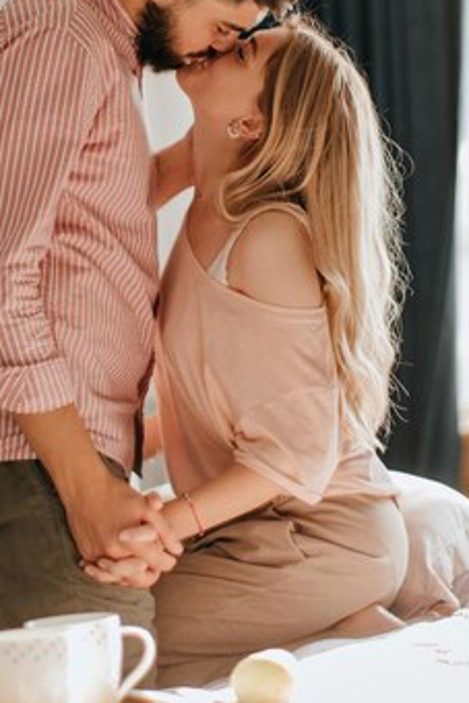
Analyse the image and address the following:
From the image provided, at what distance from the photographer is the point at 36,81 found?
2.02 metres

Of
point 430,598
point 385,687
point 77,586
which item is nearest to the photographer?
point 385,687

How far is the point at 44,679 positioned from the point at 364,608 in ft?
3.31

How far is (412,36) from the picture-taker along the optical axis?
4.67 meters

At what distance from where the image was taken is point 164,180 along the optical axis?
100 inches

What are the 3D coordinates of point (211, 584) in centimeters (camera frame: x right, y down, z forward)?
(-3, 31, 225)

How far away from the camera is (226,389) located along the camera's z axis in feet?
7.26

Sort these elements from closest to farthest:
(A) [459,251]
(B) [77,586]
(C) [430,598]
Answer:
(B) [77,586] < (C) [430,598] < (A) [459,251]

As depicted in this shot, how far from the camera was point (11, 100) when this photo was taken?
2012mm

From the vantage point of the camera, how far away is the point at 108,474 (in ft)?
6.68

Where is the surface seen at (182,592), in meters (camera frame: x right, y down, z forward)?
(-0.07, 0.33, 2.25)

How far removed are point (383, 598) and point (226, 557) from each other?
0.78ft

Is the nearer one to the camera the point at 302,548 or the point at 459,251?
the point at 302,548

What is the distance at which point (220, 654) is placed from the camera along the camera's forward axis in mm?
2266

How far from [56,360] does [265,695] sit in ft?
1.88

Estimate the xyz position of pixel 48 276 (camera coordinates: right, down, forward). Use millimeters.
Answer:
(-239, -97, 2113)

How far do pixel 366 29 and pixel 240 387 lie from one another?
2.74 m

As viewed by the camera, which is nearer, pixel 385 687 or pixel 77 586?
pixel 385 687

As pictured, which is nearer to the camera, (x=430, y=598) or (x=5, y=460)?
(x=5, y=460)

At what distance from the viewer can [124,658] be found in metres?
2.02

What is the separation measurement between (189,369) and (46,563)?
34 centimetres

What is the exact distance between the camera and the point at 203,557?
7.56ft

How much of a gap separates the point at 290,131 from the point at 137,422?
46 cm
